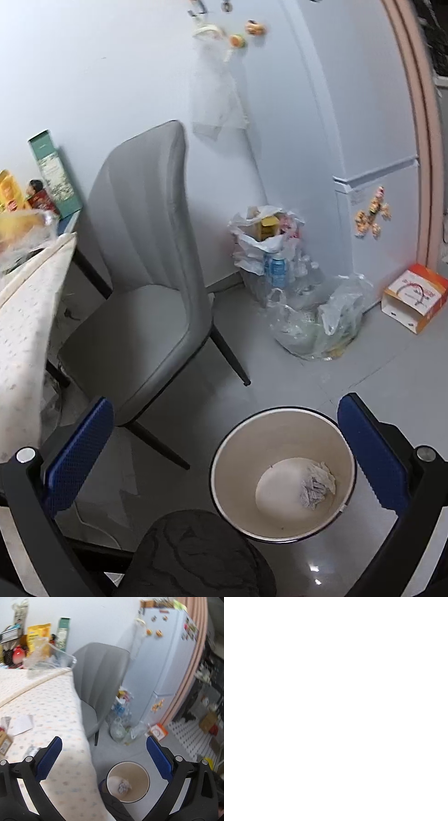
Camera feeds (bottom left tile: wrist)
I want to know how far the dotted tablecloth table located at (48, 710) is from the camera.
26.2 cm
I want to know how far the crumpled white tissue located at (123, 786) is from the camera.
58.0 cm
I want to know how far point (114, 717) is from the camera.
115.0 cm
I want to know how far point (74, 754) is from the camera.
19.2 cm
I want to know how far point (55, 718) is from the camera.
24.9 cm
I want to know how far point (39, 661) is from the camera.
35.4 cm
